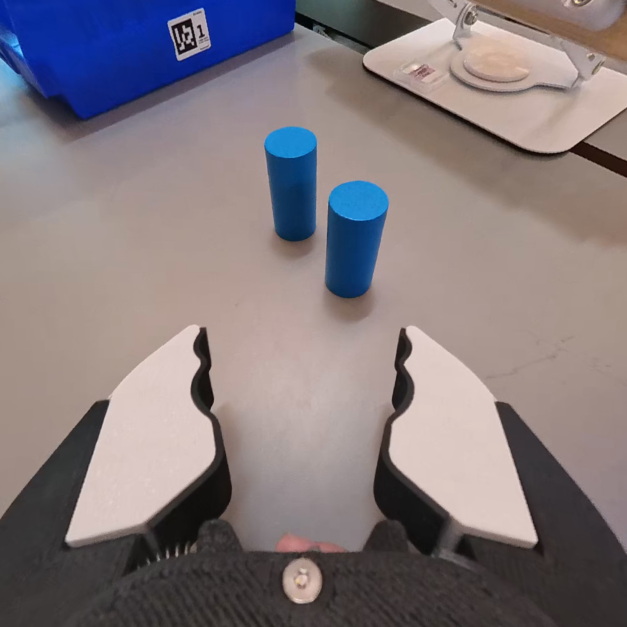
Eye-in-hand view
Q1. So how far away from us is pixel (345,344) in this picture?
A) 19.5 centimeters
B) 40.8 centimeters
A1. A

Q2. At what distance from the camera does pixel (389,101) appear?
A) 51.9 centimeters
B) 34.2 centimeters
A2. B

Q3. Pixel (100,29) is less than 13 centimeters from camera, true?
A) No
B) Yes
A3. A

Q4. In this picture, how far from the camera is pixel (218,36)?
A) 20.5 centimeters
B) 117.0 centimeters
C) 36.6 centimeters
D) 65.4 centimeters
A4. C

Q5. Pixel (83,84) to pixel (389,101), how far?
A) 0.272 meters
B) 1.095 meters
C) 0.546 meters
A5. A

